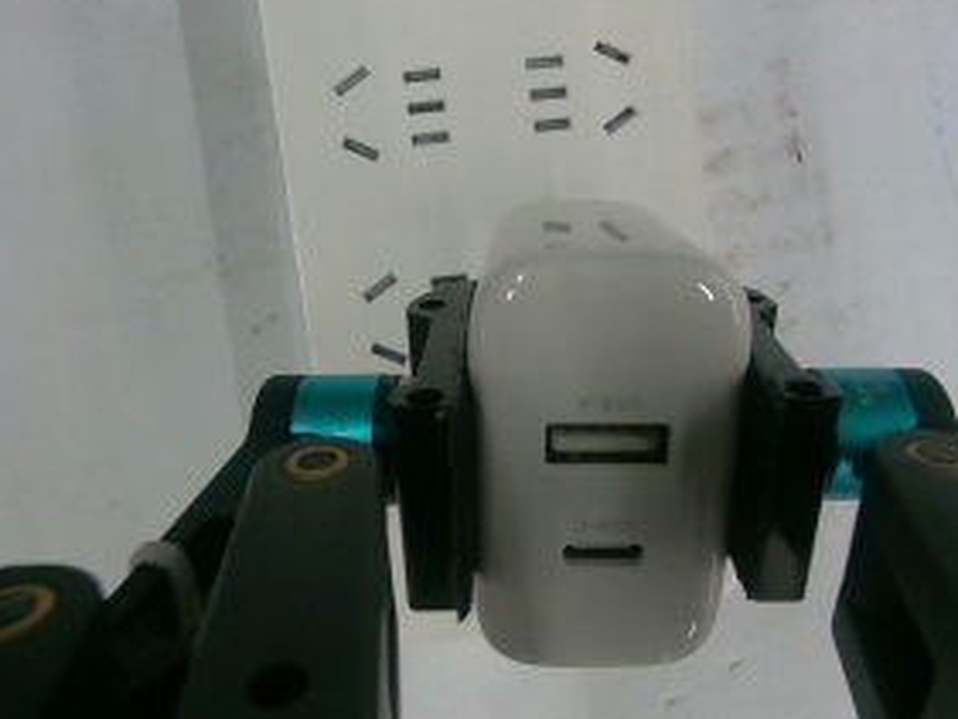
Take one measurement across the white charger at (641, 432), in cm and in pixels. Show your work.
Physical span ≈ 3.3 cm
Edge pixels: (479, 432), (734, 432)
Apparent span = 734 - 479 = 255 px
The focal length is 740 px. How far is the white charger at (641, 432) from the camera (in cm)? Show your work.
Distance = focal length × physical span / apparent span = 740 × 3.3 / 255 = 9.6 cm
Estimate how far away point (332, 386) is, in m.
0.095
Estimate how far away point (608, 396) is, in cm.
9.2
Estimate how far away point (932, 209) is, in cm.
18.9
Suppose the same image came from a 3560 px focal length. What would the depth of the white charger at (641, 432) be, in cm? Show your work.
Distance = focal length × physical span / apparent span = 3560 × 3.3 / 255 = 46.1 cm
